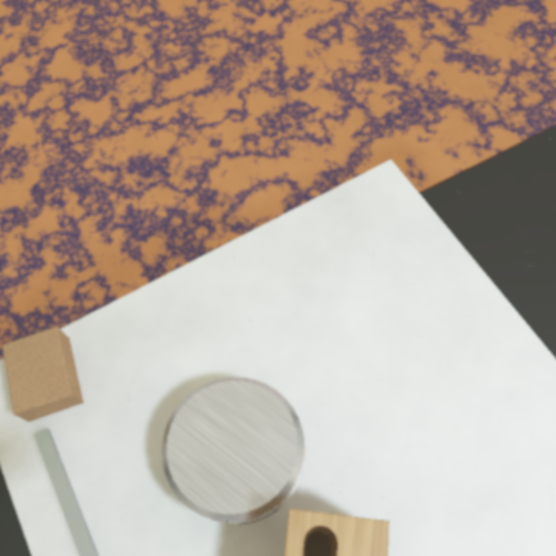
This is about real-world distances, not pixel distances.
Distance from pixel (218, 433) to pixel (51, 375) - 121mm
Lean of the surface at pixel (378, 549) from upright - 90°
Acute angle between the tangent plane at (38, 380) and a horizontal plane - 0°
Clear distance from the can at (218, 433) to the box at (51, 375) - 69mm
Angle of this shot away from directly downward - 28°
